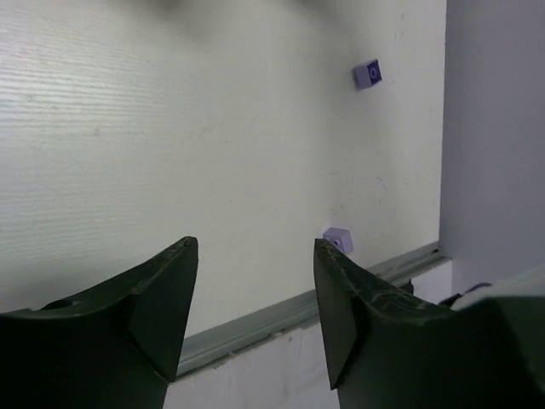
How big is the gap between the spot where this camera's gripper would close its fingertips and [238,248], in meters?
0.22

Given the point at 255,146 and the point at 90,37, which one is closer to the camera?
the point at 90,37

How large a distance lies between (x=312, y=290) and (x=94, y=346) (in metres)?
0.41

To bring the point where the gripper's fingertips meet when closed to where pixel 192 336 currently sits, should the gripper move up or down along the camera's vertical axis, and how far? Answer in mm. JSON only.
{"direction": "down", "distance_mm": 115}

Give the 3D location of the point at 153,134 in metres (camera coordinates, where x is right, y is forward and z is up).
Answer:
(-0.101, 0.298, 0.066)

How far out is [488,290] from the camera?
43.3cm

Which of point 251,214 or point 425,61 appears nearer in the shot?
point 251,214

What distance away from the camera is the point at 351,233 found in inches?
19.68

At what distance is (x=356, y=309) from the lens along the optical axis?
0.259 ft

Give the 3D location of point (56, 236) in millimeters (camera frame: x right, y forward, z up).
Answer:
(-162, 256, -22)

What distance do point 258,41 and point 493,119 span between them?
0.54 meters

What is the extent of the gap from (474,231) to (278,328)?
524mm

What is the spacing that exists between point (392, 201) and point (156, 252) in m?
0.42

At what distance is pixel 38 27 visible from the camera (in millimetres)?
238

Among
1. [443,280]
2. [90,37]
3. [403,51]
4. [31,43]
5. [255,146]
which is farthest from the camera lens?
[443,280]

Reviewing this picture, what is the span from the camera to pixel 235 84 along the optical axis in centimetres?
34.9

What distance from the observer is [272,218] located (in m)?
0.40

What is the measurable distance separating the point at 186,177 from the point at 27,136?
129 mm

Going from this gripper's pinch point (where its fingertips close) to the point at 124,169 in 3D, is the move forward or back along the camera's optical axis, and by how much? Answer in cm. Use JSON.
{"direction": "forward", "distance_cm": 13.6}

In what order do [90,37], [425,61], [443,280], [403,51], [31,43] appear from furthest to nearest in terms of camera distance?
[443,280] > [425,61] > [403,51] > [90,37] > [31,43]

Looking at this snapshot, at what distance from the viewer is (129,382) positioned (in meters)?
0.08

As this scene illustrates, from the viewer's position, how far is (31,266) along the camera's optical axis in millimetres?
247

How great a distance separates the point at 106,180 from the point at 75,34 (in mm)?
113

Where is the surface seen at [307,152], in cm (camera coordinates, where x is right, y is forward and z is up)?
(5.3, 42.6, 7.1)

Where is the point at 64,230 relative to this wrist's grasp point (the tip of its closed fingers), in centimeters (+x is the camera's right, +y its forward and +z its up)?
(-15.2, 11.0, -0.1)

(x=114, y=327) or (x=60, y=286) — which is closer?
(x=114, y=327)

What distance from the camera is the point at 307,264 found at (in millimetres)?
445
